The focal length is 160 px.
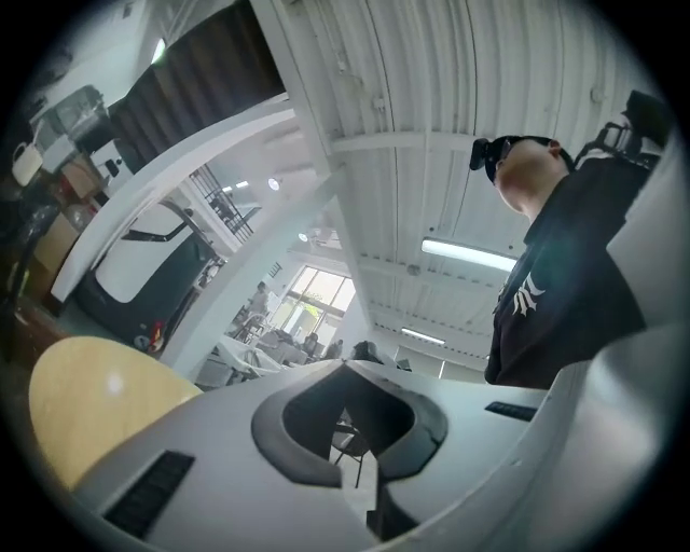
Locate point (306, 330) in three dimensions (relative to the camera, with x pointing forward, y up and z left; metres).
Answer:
(5.070, -1.789, 1.253)

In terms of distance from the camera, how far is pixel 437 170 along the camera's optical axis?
120.4cm

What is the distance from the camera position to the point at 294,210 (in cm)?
118.6

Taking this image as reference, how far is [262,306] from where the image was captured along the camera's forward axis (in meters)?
3.482

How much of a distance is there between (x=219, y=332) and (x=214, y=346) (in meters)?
0.103

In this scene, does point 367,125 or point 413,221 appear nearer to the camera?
point 367,125

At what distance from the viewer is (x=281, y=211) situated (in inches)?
47.93

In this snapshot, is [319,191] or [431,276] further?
[431,276]

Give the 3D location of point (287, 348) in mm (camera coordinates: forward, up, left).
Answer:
(2169, -1063, 838)

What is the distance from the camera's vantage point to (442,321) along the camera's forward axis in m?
3.264

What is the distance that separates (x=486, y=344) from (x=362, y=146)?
4430 mm

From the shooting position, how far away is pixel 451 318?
3.011 meters

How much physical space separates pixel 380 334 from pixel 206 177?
7.774 meters

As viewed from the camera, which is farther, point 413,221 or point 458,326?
point 458,326

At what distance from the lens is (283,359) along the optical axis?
2.082 m

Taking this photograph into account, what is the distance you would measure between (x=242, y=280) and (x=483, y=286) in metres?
2.830

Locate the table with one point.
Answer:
(85, 398)

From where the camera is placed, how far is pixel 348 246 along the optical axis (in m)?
2.312
